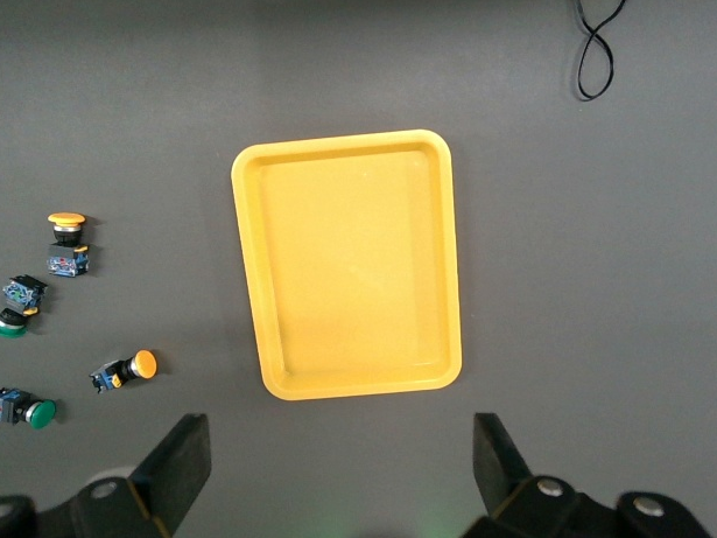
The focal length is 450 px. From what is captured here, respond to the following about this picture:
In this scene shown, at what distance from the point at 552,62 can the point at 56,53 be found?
1.985 feet

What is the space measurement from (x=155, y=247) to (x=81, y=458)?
0.351 m

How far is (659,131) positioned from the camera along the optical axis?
55.0 cm

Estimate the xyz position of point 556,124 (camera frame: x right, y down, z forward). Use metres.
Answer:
(0.245, -0.179, 0.552)

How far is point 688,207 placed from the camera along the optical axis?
1.866ft

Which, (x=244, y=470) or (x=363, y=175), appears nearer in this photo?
(x=363, y=175)

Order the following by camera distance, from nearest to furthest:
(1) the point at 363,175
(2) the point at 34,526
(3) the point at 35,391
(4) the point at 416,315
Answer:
(2) the point at 34,526 → (1) the point at 363,175 → (4) the point at 416,315 → (3) the point at 35,391

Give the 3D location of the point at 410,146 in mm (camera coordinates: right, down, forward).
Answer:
(64, -149, 549)

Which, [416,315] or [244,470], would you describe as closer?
[416,315]

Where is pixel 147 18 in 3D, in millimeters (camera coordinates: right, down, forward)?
(-255, -302, 542)

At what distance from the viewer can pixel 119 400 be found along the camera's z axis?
651mm

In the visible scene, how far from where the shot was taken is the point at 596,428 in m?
0.637

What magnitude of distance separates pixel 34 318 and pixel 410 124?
1.897 ft

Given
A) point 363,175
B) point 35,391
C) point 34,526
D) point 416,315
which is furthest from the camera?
point 35,391

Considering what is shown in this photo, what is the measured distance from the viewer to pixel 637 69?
536 mm

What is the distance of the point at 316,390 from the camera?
0.608 meters

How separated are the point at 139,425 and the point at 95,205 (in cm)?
32.0

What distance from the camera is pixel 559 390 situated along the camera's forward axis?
62.6 centimetres

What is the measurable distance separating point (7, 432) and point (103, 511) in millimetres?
760

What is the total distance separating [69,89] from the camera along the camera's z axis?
0.562m

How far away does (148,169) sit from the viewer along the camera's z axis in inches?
22.84

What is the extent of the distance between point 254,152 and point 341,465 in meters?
0.456

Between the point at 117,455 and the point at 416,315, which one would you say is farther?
the point at 117,455
